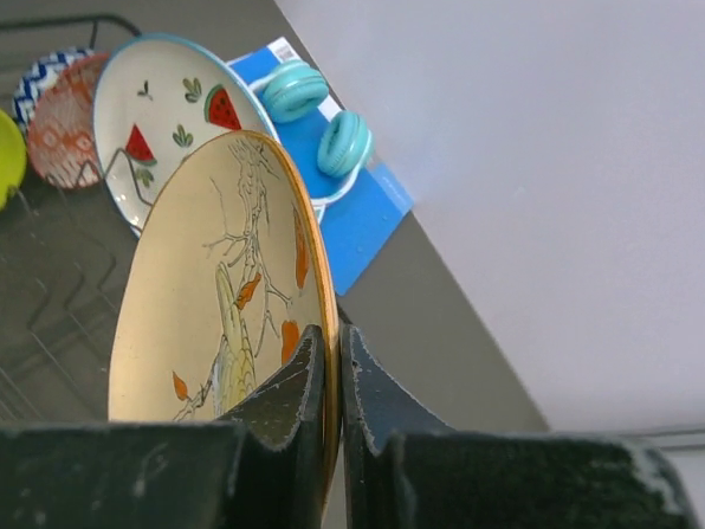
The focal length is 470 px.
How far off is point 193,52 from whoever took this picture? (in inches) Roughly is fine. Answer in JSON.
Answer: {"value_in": 13}
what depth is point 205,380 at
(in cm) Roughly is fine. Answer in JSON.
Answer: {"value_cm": 21}
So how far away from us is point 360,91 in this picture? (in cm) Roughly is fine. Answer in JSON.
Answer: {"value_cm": 71}
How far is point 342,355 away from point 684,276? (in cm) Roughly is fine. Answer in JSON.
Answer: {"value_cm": 63}
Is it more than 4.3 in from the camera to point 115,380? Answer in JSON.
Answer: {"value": true}
